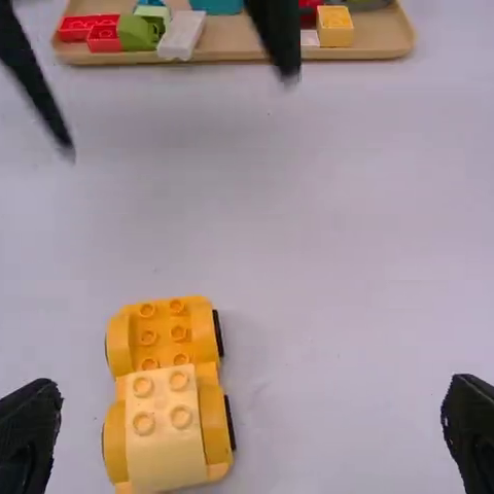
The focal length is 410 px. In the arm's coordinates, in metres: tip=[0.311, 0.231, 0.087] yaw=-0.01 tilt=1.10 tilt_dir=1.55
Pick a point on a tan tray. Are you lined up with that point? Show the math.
Tan tray: pixel (385, 42)
Spot straight below the gripper: (252, 479)
Error right in the image ≈ 0.143 m
Error up in the image ≈ 0.404 m
Image right, in the arm's axes = (cos(yaw), sin(yaw)) = (cos(-0.01), sin(-0.01)) = (1.000, -0.010)
Image up, in the arm's axes = (-sin(yaw), cos(yaw)) = (0.010, 1.000)
Move = error right · image right + error up · image up = 0.143 · (1.000, -0.010) + 0.404 · (0.010, 1.000) = (0.147, 0.403) m
Goal = tip + move = (0.311, 0.231) + (0.147, 0.403) = (0.458, 0.634) m
Length of the move = √(0.147² + 0.403²) = 0.429 m
Lined up (within 0.02 m)? 0.429 ≥ 0.02, so no
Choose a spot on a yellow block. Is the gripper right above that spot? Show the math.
Yellow block: pixel (336, 27)
Spot straight below the gripper: (252, 479)
Error right in the image ≈ 0.085 m
Error up in the image ≈ 0.390 m
Image right, in the arm's axes = (cos(yaw), sin(yaw)) = (cos(-0.01), sin(-0.01)) = (1.000, -0.010)
Image up, in the arm's axes = (-sin(yaw), cos(yaw)) = (0.010, 1.000)
Move = error right · image right + error up · image up = 0.085 · (1.000, -0.010) + 0.390 · (0.010, 1.000) = (0.089, 0.389) m
Goal = tip + move = (0.311, 0.231) + (0.089, 0.389) = (0.400, 0.620) m
Length of the move = √(0.089² + 0.389²) = 0.399 m
Lined up (within 0.02 m)? 0.399 ≥ 0.02, so no
